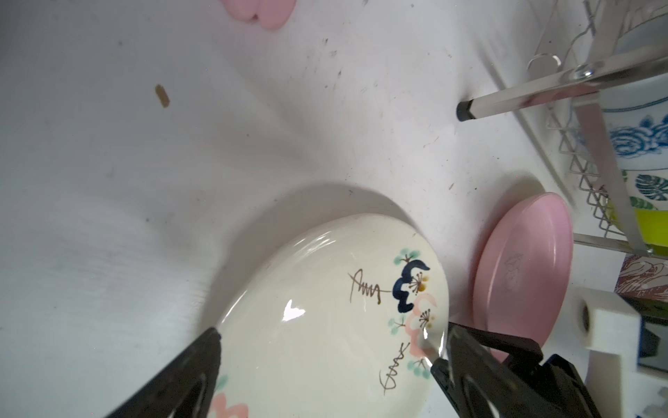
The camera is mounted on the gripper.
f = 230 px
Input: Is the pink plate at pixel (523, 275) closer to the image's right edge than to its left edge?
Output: Yes.
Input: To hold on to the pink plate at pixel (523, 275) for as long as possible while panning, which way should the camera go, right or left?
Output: Right.
